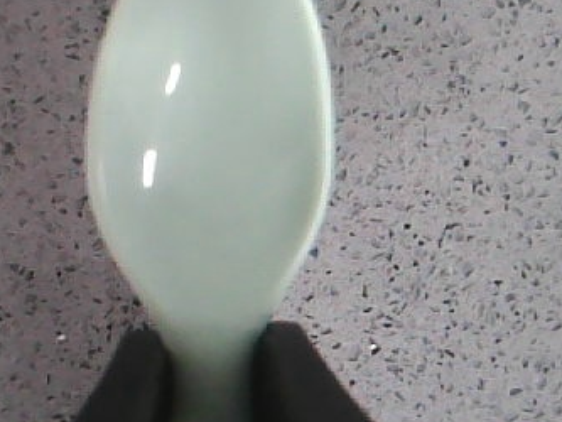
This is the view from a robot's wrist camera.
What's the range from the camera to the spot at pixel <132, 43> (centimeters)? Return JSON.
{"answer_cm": 12.7}
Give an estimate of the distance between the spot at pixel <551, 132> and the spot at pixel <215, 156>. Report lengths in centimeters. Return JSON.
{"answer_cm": 12.3}
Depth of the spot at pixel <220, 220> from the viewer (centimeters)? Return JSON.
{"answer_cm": 12.5}
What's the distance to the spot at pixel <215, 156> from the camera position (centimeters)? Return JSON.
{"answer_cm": 12.5}
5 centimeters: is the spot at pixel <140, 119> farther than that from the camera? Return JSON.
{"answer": true}
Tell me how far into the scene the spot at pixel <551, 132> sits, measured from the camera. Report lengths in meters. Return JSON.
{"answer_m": 0.220}
